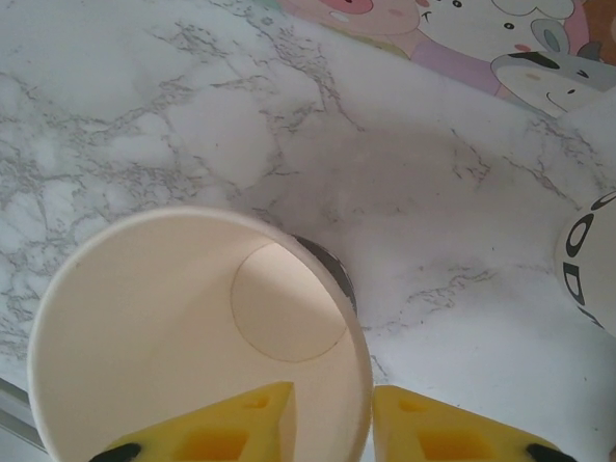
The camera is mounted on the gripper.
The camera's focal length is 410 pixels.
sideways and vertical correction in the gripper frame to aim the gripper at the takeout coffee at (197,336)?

left 5.6cm, then down 3.4cm

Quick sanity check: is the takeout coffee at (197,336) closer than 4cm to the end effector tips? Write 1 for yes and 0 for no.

0

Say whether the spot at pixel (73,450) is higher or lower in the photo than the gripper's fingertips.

lower

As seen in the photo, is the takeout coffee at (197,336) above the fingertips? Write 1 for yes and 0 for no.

1

